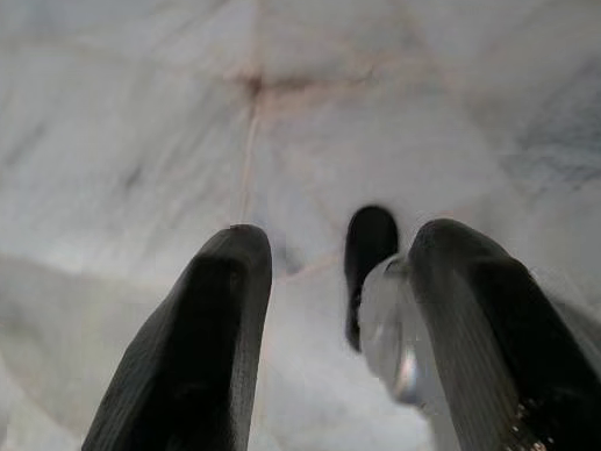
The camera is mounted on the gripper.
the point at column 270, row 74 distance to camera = 0.664m
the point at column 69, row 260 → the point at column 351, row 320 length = 0.425m
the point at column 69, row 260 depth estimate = 0.707m
